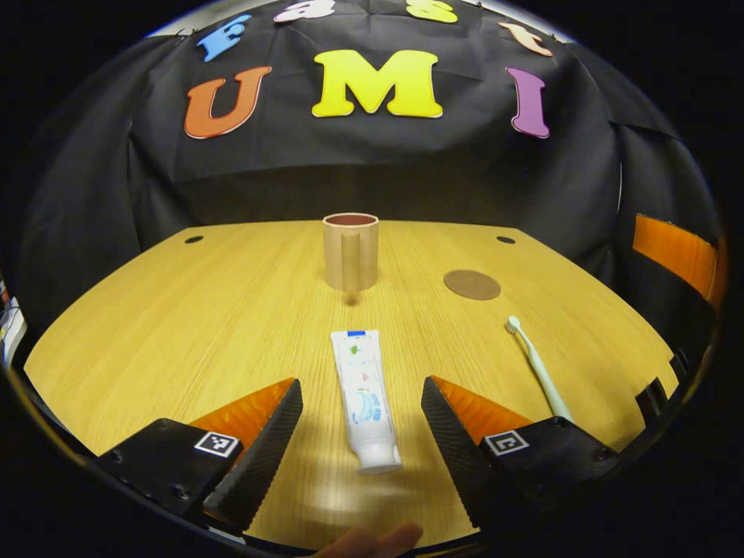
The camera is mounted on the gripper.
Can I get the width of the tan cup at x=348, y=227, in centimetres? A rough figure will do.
Close to 7 cm.
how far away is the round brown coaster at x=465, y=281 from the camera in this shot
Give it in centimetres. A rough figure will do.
It's roughly 36 cm from the lens.
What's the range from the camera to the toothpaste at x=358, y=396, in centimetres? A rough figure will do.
16 cm from the camera.
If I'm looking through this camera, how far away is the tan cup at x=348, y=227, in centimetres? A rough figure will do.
The camera is 27 cm from the tan cup at x=348, y=227.
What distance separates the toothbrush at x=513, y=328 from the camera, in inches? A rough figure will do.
About 10 in from the camera.
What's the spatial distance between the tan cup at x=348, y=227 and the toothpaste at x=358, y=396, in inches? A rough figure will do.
The distance is about 8 in.
